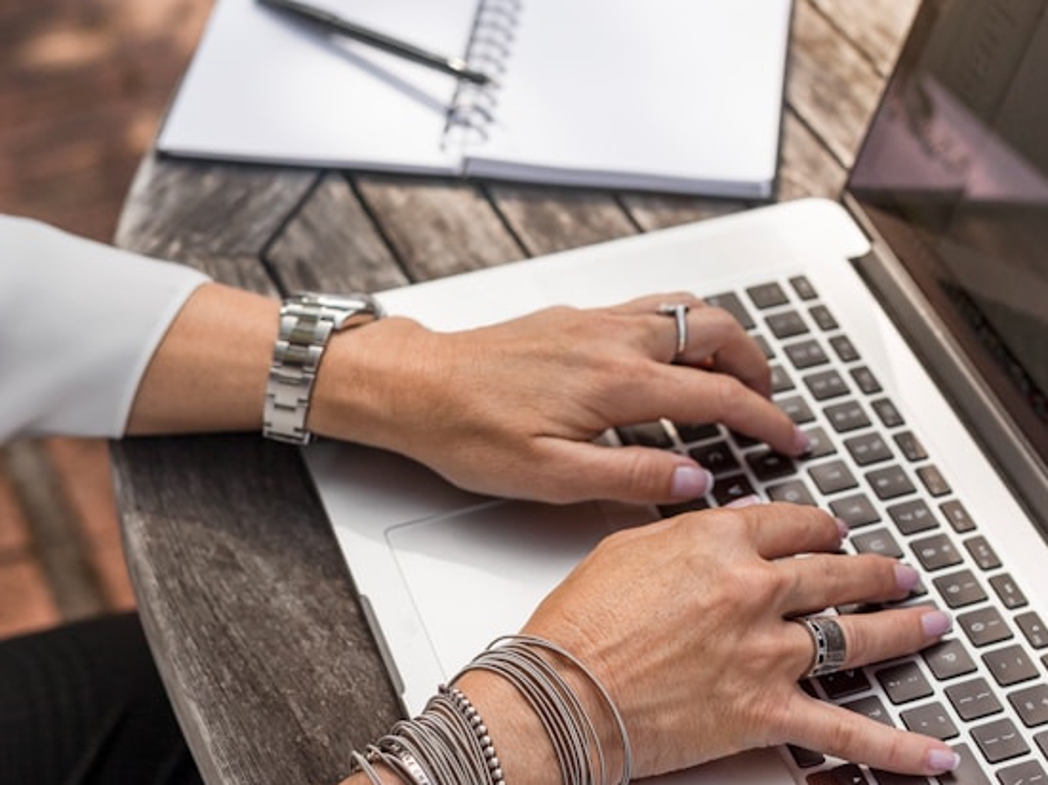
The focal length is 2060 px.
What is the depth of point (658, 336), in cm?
81.8
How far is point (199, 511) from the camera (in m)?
0.804
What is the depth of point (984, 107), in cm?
82.2
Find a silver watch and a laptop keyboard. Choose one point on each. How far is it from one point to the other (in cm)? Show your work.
Silver watch: at (305, 355), depth ≈ 82.1 cm
Laptop keyboard: at (953, 555), depth ≈ 78.9 cm
Gap in the image plane ≈ 26.4 cm
Depth gap = 82.1 − 78.9 = 3.2 cm
Total distance = √(gap in the image plane² + depth gap²) = √(26.4² + 3.2²) = 26.6 cm
